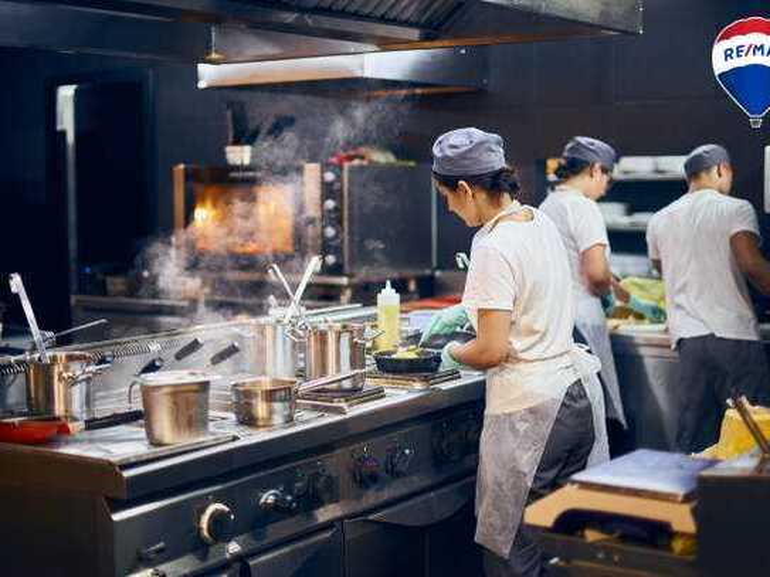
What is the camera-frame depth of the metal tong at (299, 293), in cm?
416.0
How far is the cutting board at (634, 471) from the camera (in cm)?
229.1
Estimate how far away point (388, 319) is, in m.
4.715
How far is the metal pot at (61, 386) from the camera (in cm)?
332.6
